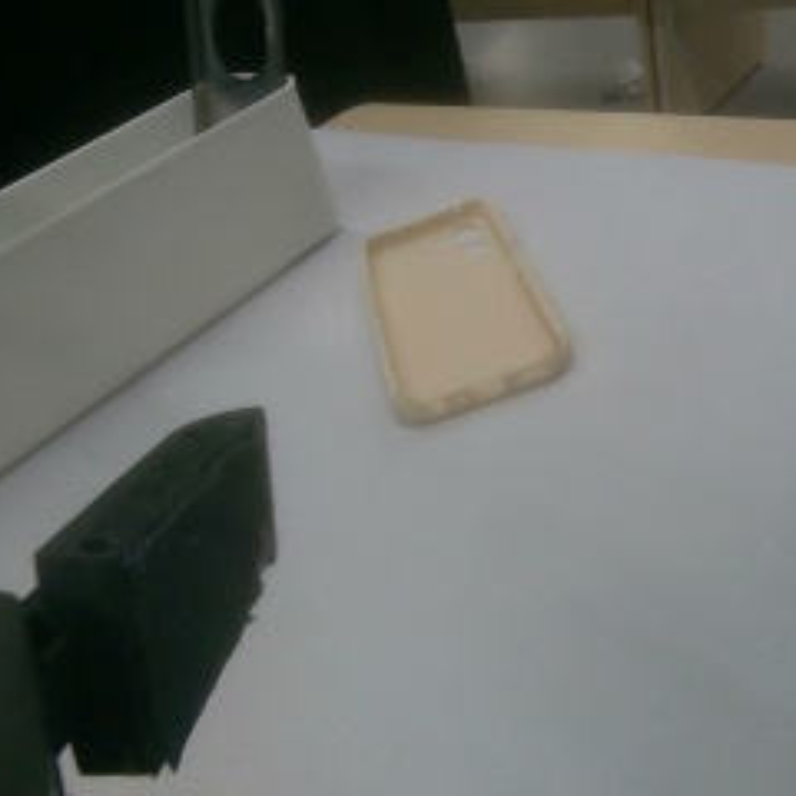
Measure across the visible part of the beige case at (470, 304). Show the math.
True size ≈ 8.2 cm
Endpoints: (381, 337), (534, 282)
Size in the image = √((534 - 381)² + (337 - 282)²) = 163 px
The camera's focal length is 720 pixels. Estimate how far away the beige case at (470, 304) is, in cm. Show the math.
Distance from the camera = focal length × true size / size in the image = 720 × 8.2 / 163 = 36.2 cm
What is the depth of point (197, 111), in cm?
45.3
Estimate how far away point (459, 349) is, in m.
0.341
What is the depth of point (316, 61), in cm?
126.9
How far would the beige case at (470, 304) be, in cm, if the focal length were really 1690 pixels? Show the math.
Distance from the camera = focal length × true size / size in the image = 1690 × 8.2 / 163 = 85.0 cm
